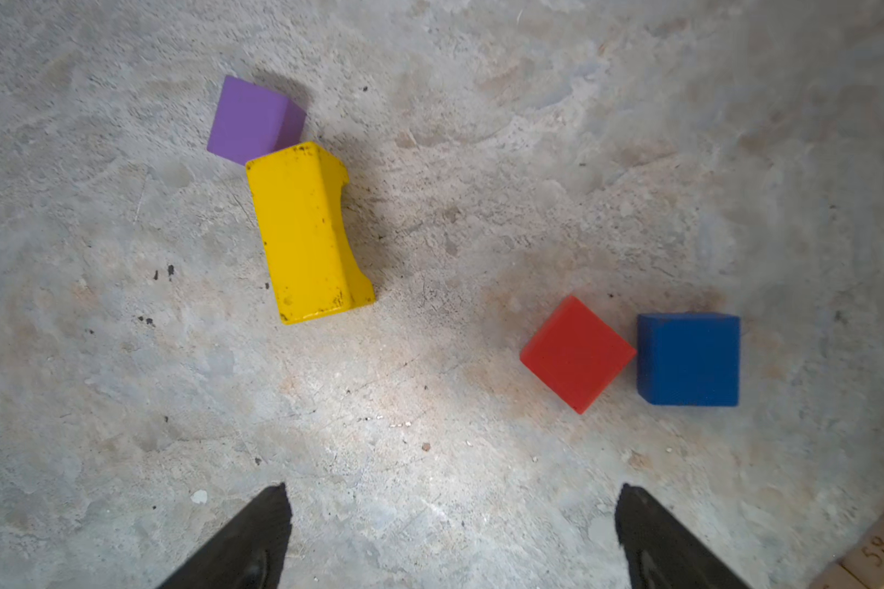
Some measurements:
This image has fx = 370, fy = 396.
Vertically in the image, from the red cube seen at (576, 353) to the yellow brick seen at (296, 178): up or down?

up

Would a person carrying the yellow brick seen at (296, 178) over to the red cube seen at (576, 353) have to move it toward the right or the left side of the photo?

right

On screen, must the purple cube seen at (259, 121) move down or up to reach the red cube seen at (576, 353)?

down

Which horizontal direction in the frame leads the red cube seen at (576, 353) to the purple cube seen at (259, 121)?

left

